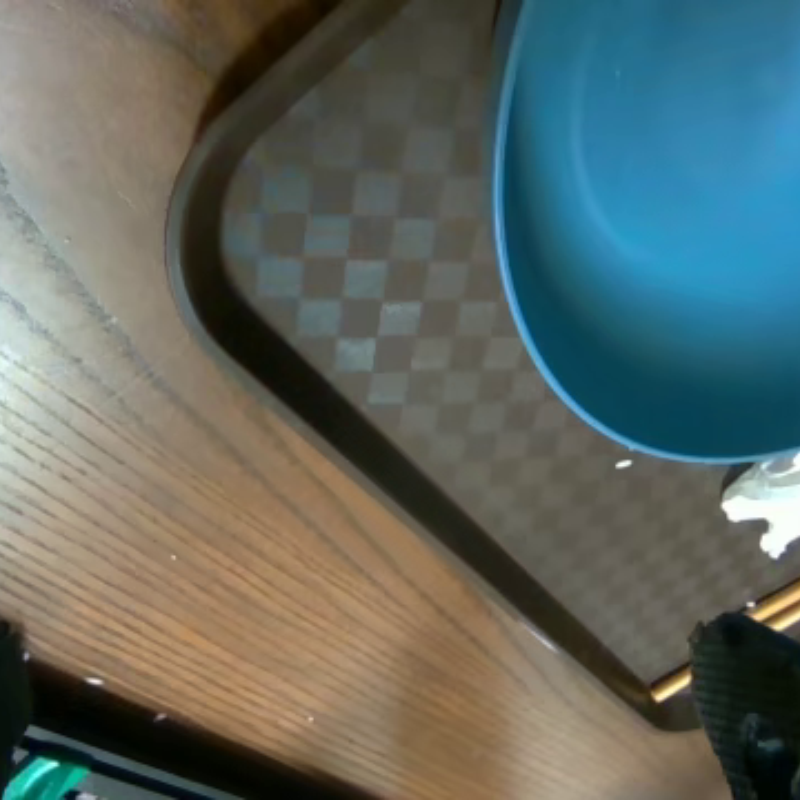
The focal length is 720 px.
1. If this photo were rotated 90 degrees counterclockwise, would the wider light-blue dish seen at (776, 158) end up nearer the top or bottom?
Top.
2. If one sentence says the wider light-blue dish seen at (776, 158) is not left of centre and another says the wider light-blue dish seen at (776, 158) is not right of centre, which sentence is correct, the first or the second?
The first.
